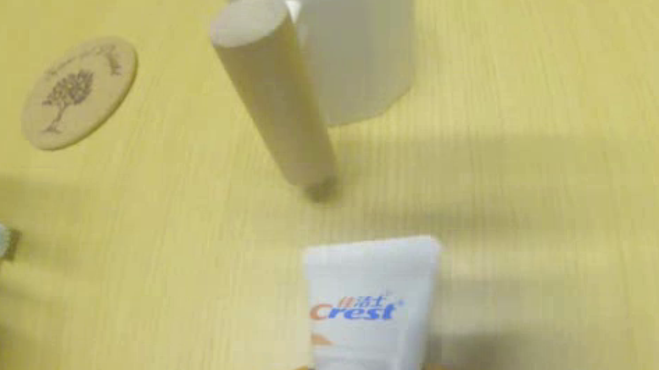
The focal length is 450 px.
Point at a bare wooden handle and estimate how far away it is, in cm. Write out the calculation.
Pixel: (275, 88)
Endpoints: (247, 111), (312, 89)
Size in the image = sqrt((312 - 247)^2 + (111 - 89)^2) = 69 px
True size ≈ 2.0 cm
Depth = focal length * true size / size in the image = 450 * 2.0 / 69 = 13.0 cm
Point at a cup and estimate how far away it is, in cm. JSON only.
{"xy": [322, 2], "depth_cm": 13.5}
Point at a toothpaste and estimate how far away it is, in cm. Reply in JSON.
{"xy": [364, 341], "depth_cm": 12.2}
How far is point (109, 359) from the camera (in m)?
0.163
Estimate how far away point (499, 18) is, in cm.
22.9
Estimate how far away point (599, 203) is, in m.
0.175
